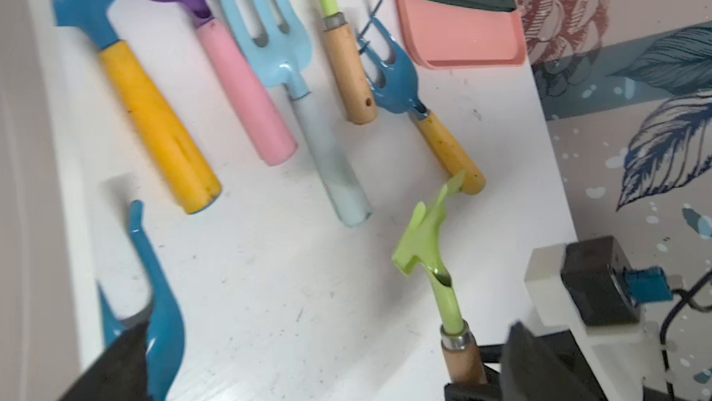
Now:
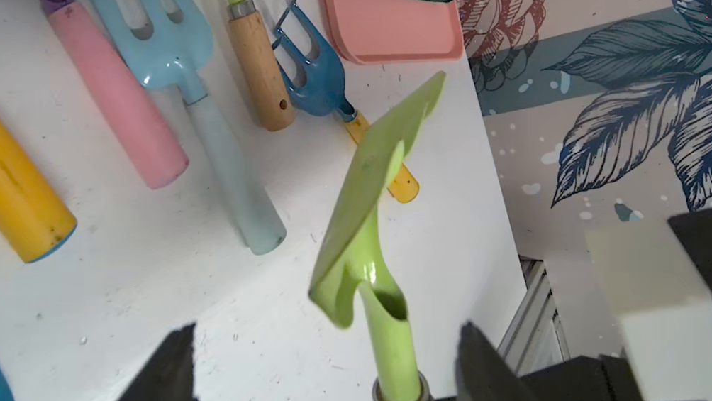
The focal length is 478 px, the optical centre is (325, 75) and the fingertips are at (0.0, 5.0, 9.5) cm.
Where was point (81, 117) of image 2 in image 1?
[218, 107]
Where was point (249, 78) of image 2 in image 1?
[339, 79]
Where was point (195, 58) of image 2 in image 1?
[298, 62]
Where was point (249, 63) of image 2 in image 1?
[340, 67]
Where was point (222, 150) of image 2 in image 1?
[320, 139]
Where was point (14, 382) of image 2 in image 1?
[181, 304]
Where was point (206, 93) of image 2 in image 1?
[308, 91]
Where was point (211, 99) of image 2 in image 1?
[311, 96]
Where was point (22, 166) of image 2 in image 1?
[188, 142]
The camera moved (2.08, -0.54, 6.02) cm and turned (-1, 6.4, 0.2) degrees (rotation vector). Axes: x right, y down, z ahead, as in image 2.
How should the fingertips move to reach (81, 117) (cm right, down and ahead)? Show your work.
In image 1: (218, 107)
Lens distortion: small
Corrected for the turn = (218, 107) rotated by (1, -6.4, -0.2) degrees = (160, 100)
Parallax in x = 160 − 81 = 79 px
Pixels from centre = 160 − 325 = -165 px
Depth = (focal length × move right − pixels from centre × move ahead) / parallax = (478 × 2.08 − (-165) × 6.02) / 79 = (994.24 − (-993.3)) / 79 = 1987.54 / 79 = 25.2 cm
Right of the camera = (x − centre x) × depth / focal length = (81 − 325) × 25.2 / 478 = -12.9 cm
Down from the camera = (y − centre y) × depth / focal length = (117 − 75) × 25.2 / 478 = 2.2 cm
Offset = (right, down, depth) − fingertips = (-12.9, 2.2, 25.2) − (0.0, 5.0, 9.5) = (-12.9, -2.8, 15.7) cm
Between the fingers? no
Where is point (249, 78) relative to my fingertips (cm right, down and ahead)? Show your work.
In image 1: (339, 79)
Lens distortion: small
Corrected for the turn = (339, 79) rotated by (1, -6.4, -0.2) degrees = (286, 71)
Parallax in x = 286 − 249 = 37 px
Pixels from centre = 286 − 325 = -39 px
Depth = (focal length × move right − pixels from centre × move ahead) / parallax = (478 × 2.08 − (-39) × 6.02) / 37 = (994.24 − (-234.78)) / 37 = 1229.02 / 37 = 33.2 cm
Right of the camera = (x − centre x) × depth / focal length = (249 − 325) × 33.2 / 478 = -5.3 cm
Down from the camera = (y − centre y) × depth / focal length = (78 − 75) × 33.2 / 478 = 0.2 cm
Offset = (right, down, depth) − fingertips = (-5.3, 0.2, 33.2) − (0.0, 5.0, 9.5) = (-5.3, -4.8, 23.7) cm
Between the fingers? no
